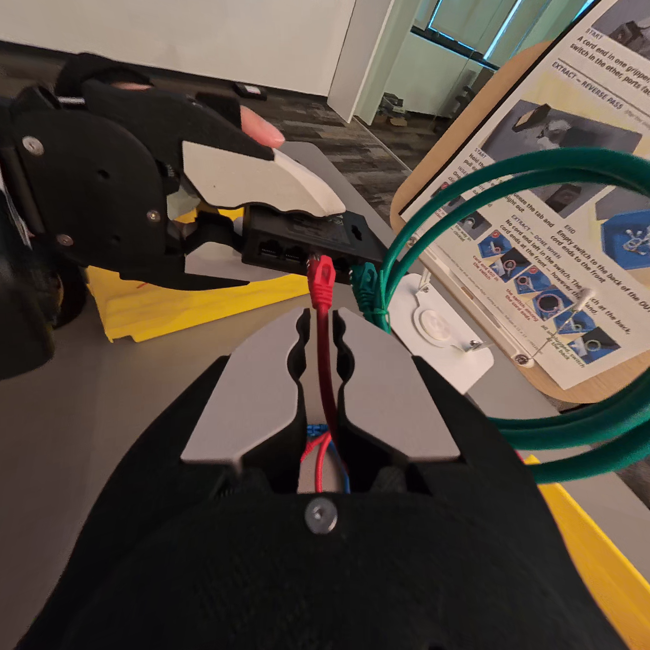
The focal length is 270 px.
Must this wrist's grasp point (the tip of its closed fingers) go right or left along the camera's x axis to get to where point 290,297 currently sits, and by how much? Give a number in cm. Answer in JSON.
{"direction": "left", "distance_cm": 5.0}

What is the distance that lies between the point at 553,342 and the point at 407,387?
12.16 inches

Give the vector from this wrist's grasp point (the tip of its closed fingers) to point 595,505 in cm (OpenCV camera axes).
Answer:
(40.3, 27.5, 26.0)

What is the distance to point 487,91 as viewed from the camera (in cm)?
30.8

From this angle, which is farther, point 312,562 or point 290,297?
point 290,297

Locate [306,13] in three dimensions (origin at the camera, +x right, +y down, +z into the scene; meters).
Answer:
(-0.160, -2.653, 2.322)

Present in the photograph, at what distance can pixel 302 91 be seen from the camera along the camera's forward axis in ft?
9.204

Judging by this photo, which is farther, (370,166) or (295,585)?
(370,166)

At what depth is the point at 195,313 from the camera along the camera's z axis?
0.314m

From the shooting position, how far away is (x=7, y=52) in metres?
1.633

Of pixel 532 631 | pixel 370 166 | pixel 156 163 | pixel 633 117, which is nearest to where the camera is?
pixel 532 631

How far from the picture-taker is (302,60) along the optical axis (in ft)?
8.493

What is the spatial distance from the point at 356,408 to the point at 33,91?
6.13 inches

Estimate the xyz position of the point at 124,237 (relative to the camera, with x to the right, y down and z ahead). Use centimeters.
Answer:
(-10.0, -4.4, 13.6)

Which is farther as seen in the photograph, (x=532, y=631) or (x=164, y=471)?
(x=164, y=471)

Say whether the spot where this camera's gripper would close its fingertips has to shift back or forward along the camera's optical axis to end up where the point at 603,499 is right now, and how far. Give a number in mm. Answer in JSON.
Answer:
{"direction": "forward", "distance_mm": 271}

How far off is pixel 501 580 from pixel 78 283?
42.4 cm

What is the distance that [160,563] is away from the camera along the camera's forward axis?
44mm

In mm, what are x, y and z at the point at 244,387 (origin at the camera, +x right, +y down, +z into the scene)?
(-24, 19, 83)

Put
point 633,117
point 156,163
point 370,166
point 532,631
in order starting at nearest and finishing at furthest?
1. point 532,631
2. point 156,163
3. point 633,117
4. point 370,166

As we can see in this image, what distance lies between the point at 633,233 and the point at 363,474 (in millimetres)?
355

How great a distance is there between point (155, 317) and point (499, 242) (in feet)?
1.280

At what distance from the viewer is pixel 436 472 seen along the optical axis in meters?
0.061

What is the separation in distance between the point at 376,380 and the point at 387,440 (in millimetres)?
21

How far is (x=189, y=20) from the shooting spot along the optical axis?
1.971m

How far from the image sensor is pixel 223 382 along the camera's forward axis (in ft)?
0.277

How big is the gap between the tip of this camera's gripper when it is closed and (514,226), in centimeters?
28.9
